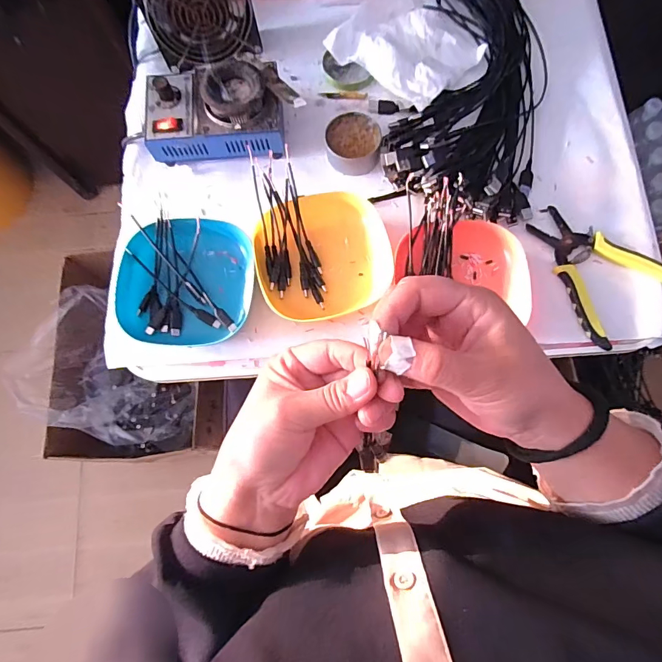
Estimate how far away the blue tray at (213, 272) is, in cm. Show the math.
Endpoints: (116, 282), (254, 282)
Real size ~ 14.8 cm
Apparent size = 254 - 116 = 138 px
Focal length ~ 420 px
Depth = focal length * real size / apparent size = 420 * 14.8 / 138 = 45.0 cm
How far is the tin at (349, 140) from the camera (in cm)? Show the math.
Endpoints: (353, 112), (353, 176)
Real size ~ 7.5 cm
Apparent size = 176 - 112 = 64 px
Depth = focal length * real size / apparent size = 420 * 7.5 / 64 = 49.2 cm
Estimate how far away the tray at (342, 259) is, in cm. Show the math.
Endpoints: (254, 258), (393, 258)
Real size ~ 15.2 cm
Apparent size = 393 - 254 = 139 px
Depth = focal length * real size / apparent size = 420 * 15.2 / 139 = 45.9 cm
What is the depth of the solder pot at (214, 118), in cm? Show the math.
Endpoints: (144, 116), (283, 116)
Real size ~ 15.6 cm
Apparent size = 283 - 144 = 139 px
Depth = focal length * real size / apparent size = 420 * 15.6 / 139 = 47.1 cm
